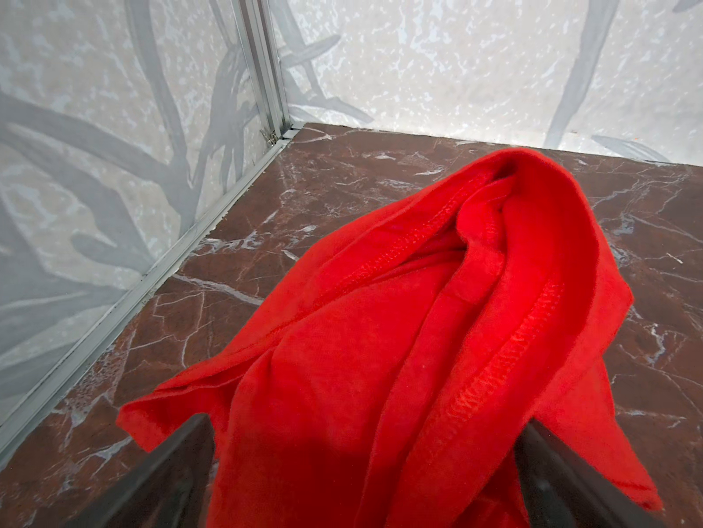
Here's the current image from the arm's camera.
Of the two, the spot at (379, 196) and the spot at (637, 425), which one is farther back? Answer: spot at (379, 196)
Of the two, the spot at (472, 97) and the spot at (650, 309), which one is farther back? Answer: spot at (472, 97)
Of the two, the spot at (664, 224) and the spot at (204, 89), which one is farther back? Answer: spot at (204, 89)
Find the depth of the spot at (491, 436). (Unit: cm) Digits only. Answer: 8.3
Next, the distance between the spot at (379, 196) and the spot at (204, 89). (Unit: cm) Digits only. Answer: 23.7
